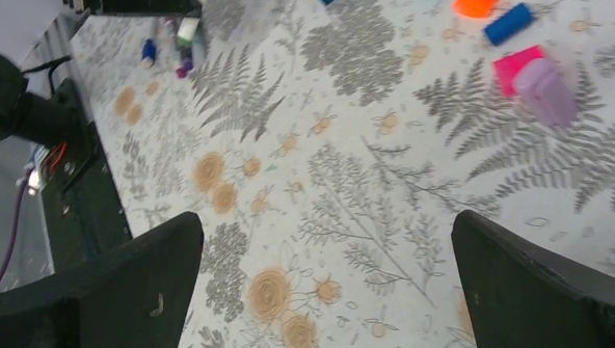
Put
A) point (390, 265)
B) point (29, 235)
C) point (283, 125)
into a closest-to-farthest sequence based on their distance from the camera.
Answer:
1. point (390, 265)
2. point (283, 125)
3. point (29, 235)

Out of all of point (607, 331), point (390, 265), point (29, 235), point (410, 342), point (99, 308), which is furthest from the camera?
point (29, 235)

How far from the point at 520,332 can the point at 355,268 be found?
22.4cm

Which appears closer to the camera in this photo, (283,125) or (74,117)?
(283,125)

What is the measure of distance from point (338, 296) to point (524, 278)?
9.25 inches

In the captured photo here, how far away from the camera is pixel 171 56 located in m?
0.549

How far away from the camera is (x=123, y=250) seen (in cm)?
10.9

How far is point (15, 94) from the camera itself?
1.783ft

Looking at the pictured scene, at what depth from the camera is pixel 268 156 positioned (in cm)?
40.1

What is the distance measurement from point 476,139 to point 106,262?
0.830 feet

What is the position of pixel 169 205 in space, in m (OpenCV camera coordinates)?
(-0.138, 0.031, 0.460)

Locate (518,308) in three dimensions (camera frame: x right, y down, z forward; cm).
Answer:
(4.7, 2.9, 9.7)

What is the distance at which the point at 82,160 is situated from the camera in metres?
0.577

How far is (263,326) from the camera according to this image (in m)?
0.348

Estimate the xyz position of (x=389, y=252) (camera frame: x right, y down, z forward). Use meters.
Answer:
(0.056, 0.054, 0.306)

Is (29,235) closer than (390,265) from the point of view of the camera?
No

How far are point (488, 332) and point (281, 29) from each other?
388 mm

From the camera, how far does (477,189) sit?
28.4cm

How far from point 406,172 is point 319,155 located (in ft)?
0.266

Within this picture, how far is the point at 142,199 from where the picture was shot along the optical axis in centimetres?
48.9

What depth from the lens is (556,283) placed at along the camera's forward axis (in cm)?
8.2

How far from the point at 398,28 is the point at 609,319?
0.331 metres

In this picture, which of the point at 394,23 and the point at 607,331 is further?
the point at 394,23
